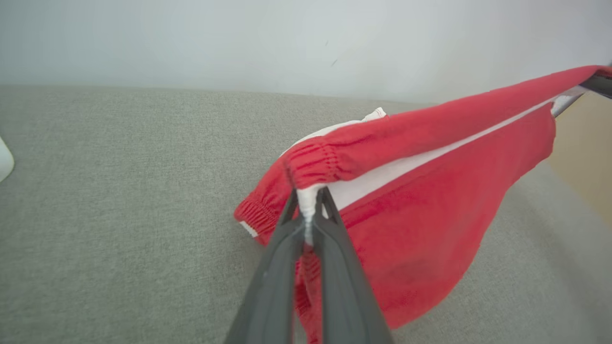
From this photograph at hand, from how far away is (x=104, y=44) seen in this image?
1.135 feet

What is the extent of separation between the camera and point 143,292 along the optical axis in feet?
0.460

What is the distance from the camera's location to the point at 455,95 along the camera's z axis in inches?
28.74

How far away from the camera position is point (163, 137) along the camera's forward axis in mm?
223

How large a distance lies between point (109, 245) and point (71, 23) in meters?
0.365

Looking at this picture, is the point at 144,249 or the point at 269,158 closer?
the point at 144,249

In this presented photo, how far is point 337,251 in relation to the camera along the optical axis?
6.8 cm

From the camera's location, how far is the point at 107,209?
6.49 inches

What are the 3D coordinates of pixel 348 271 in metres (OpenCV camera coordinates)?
(0.012, 0.029, 0.063)

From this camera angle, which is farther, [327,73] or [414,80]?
[414,80]

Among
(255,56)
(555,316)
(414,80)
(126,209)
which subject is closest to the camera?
(126,209)

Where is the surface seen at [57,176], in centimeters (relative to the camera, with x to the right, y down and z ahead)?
(-18.9, 0.9, 17.1)

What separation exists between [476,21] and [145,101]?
709mm

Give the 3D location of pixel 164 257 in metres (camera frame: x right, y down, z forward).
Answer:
(-0.094, 0.062, 0.155)

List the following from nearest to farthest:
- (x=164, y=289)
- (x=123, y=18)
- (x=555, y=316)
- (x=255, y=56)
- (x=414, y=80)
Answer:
1. (x=164, y=289)
2. (x=555, y=316)
3. (x=123, y=18)
4. (x=255, y=56)
5. (x=414, y=80)

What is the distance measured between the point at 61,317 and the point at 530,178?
592 mm

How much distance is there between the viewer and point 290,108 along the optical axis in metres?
0.323

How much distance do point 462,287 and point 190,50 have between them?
0.495 metres

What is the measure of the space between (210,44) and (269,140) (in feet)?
0.856

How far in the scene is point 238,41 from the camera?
411 mm

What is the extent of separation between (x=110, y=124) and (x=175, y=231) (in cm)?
13.7

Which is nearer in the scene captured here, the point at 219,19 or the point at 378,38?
the point at 219,19

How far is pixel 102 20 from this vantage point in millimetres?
324
